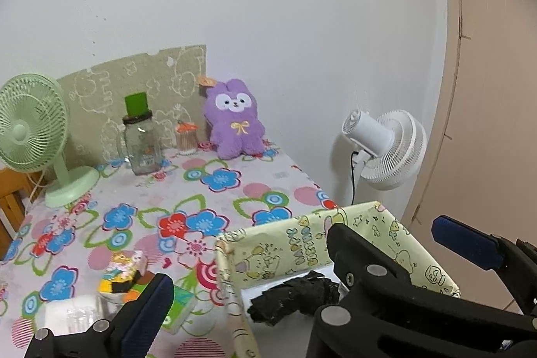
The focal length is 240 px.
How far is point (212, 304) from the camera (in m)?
0.266
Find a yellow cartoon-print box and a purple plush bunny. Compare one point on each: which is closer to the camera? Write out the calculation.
Yellow cartoon-print box: pixel (284, 249), depth ≈ 24.7 cm
Purple plush bunny: pixel (235, 119), depth ≈ 53.8 cm
Comparison: 24.7 < 53.8
Answer: yellow cartoon-print box
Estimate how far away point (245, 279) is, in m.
0.257
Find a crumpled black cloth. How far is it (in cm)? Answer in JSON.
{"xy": [292, 298], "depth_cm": 22.8}
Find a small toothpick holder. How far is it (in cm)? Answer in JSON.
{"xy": [188, 138], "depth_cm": 56.5}
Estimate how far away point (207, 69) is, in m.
0.550
